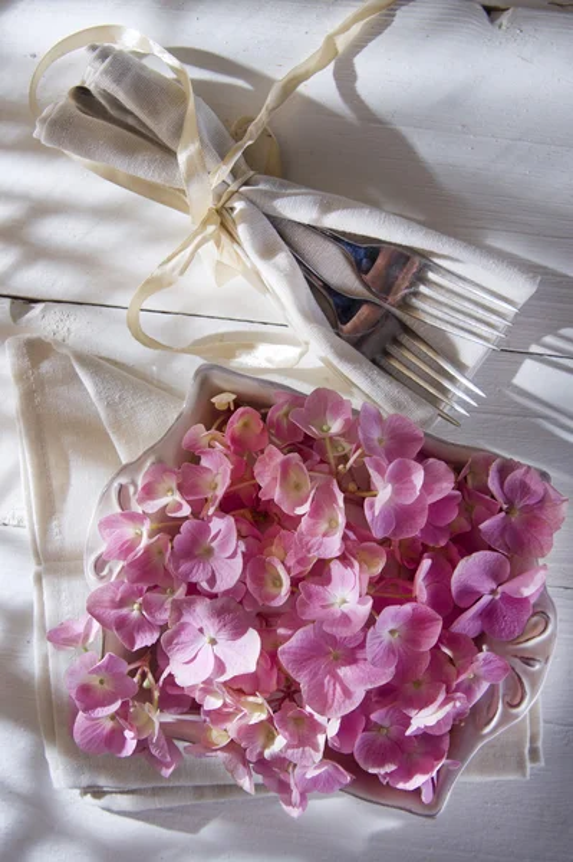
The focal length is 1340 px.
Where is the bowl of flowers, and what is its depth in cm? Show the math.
Location: (312, 599)
Opposite edges: (53, 629), (549, 599)
Apparent span = sqrt((549 - 53)**2 + (629 - 599)**2) = 497 px
True span ~ 19.2 cm
Depth = focal length * true span / apparent span = 1340 * 19.2 / 497 = 51.8 cm
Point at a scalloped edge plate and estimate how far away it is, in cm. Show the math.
Location: (516, 654)
Opposite edges: (162, 438), (507, 727)
Apparent span = sqrt((507 - 162)**2 + (727 - 438)**2) = 450 px
True span ~ 18.8 cm
Depth = focal length * true span / apparent span = 1340 * 18.8 / 450 = 56.0 cm
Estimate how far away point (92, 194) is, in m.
0.652
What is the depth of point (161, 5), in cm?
64.7
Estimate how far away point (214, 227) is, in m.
0.619
